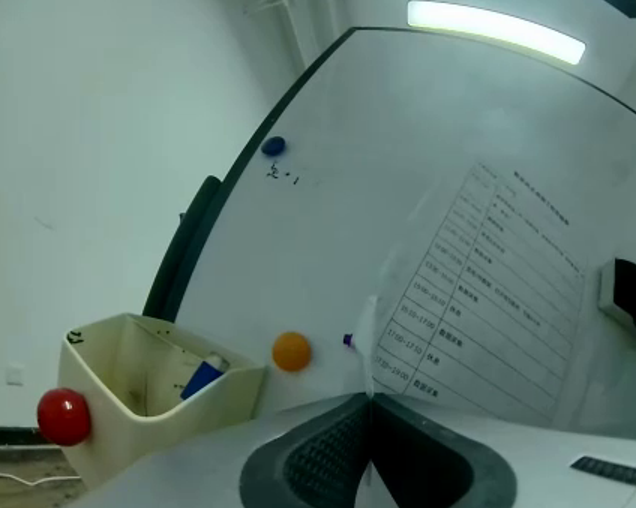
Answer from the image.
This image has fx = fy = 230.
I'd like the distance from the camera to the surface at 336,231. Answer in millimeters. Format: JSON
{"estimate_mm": 205}
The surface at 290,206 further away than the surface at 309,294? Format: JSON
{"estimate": true}
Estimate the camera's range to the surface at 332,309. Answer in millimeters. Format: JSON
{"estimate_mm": 176}
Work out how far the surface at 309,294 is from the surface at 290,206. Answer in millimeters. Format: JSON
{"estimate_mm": 95}
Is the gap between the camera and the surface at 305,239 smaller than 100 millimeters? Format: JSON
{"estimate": false}
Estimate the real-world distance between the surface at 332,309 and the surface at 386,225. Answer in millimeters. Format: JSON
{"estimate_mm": 88}
